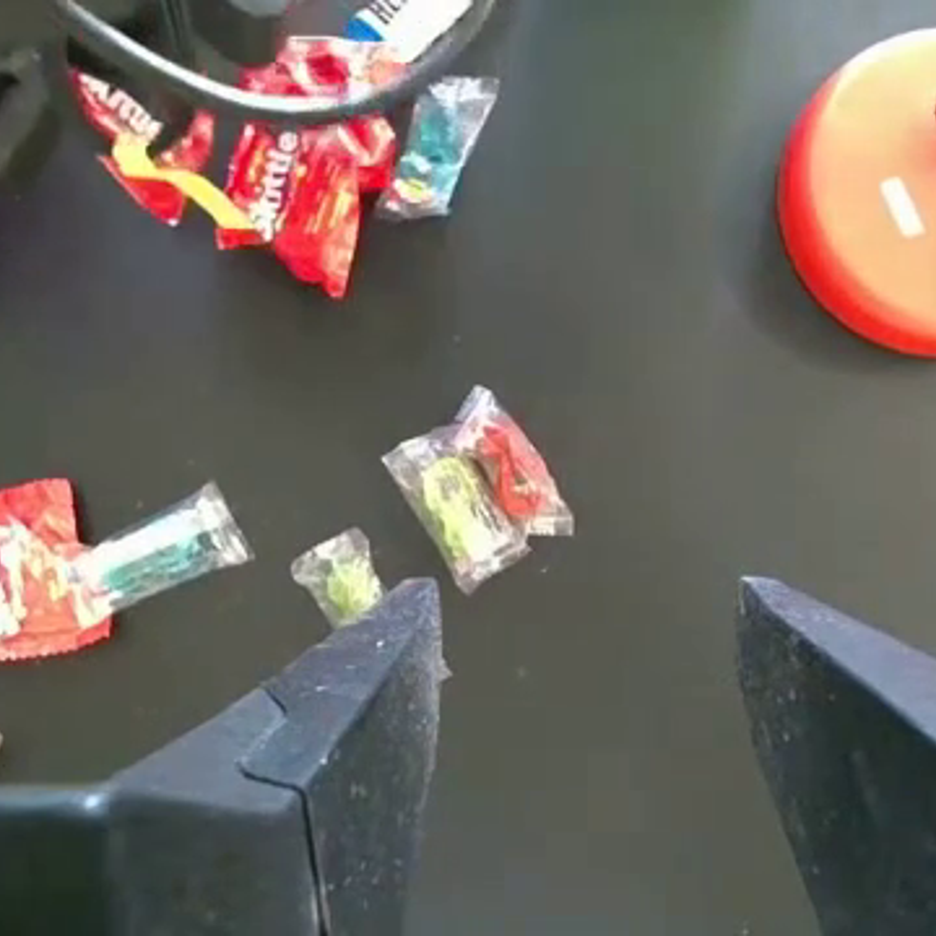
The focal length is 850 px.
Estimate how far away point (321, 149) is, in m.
0.370
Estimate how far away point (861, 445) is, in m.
0.385
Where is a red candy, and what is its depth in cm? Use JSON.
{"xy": [16, 547], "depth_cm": 35.8}
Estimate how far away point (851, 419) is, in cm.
38.6
